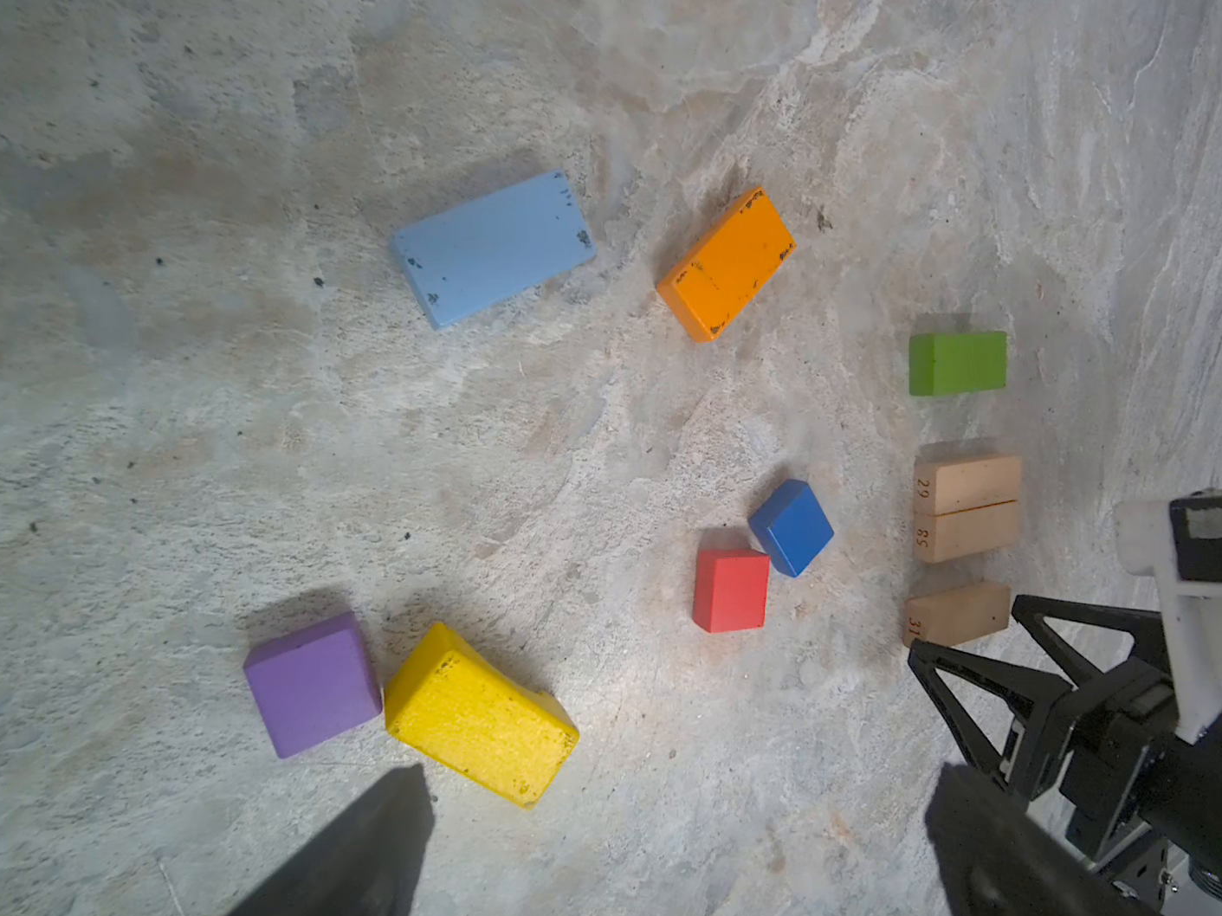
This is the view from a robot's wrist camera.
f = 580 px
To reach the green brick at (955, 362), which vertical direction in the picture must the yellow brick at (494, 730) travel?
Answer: up
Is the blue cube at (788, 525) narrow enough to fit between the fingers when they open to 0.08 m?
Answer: Yes.
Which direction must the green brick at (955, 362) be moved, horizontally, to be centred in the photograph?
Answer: left
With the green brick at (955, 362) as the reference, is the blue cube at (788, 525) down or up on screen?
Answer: down
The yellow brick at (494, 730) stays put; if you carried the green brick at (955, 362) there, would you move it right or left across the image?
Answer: left
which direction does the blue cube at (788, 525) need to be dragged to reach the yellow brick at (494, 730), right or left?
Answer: left
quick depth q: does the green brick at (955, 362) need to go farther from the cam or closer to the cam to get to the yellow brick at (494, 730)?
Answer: closer
